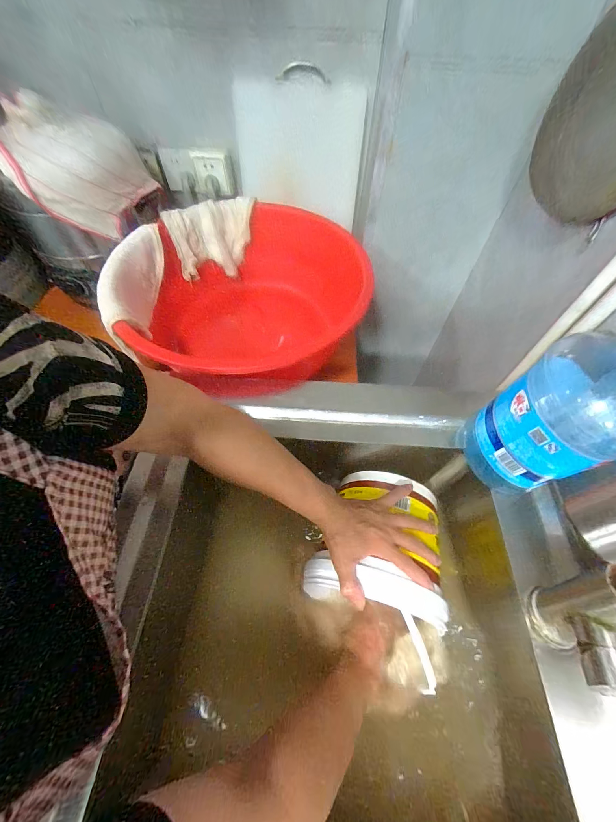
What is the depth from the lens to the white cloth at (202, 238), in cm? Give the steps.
Opposite edges: (161, 218), (250, 218)
Actual span across the line of sight ≈ 18.5 cm
Span in the image = 250 - 161 = 89 px
Focal length ≈ 300 px
Depth = focal length × actual span / span in the image = 300 × 18.5 / 89 = 62.4 cm
